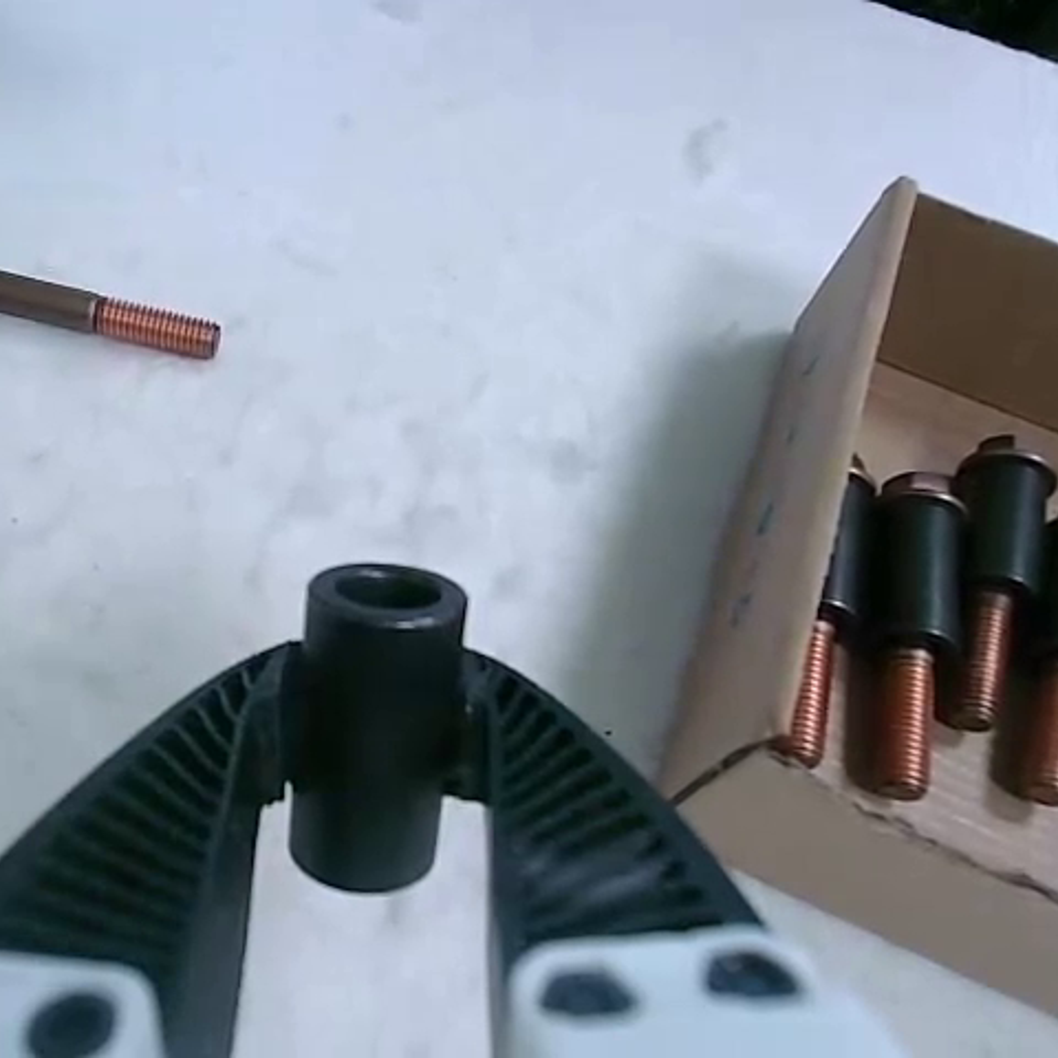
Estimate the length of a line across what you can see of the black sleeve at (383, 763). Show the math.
Real span ≈ 4.4 cm
Edges: (383, 565), (383, 893)
Apparent span = 893 - 565 = 328 px
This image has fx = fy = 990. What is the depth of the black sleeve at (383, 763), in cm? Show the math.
Depth = focal length * real span / apparent span = 990 * 4.4 / 328 = 13.3 cm
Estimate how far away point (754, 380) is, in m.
0.260
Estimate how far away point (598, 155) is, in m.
0.301
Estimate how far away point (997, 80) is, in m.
0.345
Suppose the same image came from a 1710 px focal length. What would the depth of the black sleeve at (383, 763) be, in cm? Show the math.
Depth = focal length * real span / apparent span = 1710 * 4.4 / 328 = 22.9 cm
